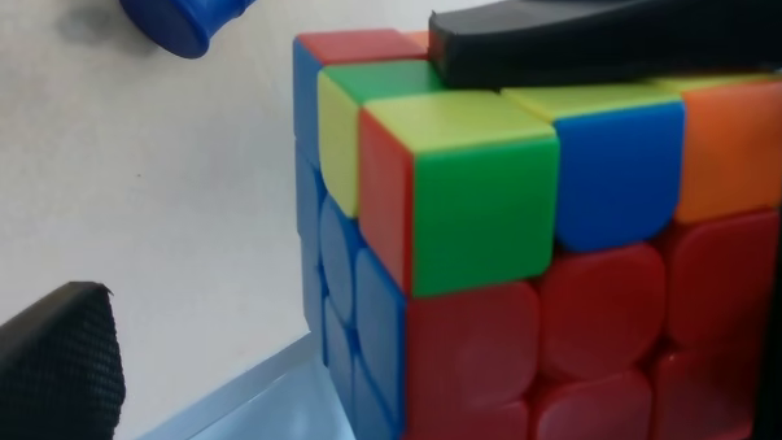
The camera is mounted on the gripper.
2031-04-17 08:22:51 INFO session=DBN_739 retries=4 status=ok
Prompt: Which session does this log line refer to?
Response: DBN_739

Prompt: What's the move from fingertips to the cube @ (545, 287), per gripper axis?
Response: Right 1.3 centimetres, up 1.4 centimetres, back 1.0 centimetres.

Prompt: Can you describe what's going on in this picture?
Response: A scrambled puzzle cube with red, blue, green, yellow and orange tiles sits on a pale surface, with a black gripper finger over its top. Another dark, textured fingertip shows at the lower left. There is also a blue object at the upper left and a light blue, flat item near the bottom.

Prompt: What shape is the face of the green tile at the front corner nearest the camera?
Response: Roughly square

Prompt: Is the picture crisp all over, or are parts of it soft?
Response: It's a bit soft overall, with some blur in places.

